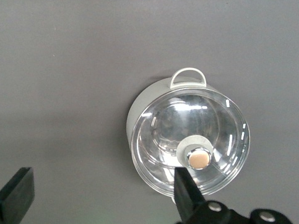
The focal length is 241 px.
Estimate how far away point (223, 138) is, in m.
0.54
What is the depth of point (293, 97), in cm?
59.7
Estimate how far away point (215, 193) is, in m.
0.65
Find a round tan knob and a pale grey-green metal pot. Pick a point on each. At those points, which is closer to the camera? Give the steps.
Round tan knob: pixel (199, 158), depth ≈ 42.4 cm
Pale grey-green metal pot: pixel (163, 118), depth ≈ 58.1 cm
Depths: 42.4 < 58.1
Closer: round tan knob
